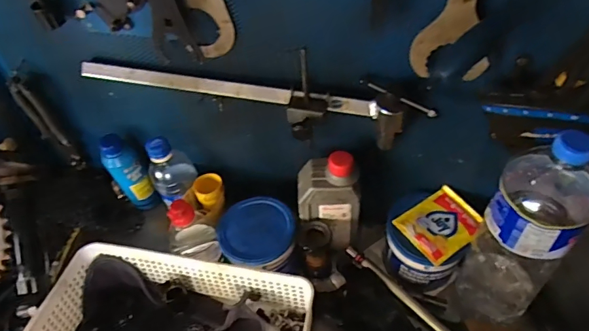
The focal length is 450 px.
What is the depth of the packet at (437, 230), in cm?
58.3
